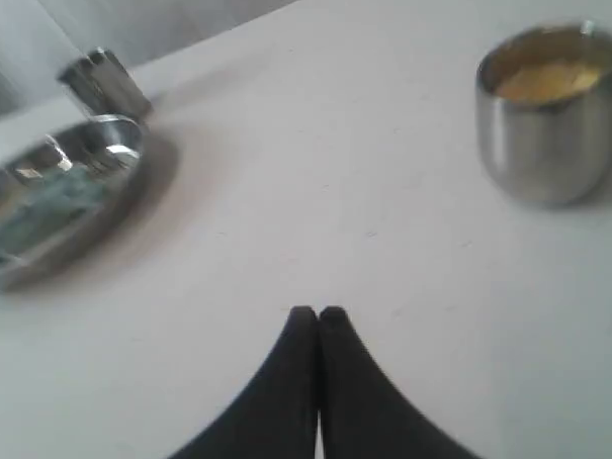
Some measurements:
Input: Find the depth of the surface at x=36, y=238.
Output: 456 millimetres
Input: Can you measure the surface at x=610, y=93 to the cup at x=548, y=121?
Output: 31 millimetres
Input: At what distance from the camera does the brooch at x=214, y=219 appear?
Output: The camera can't see the brooch from here.
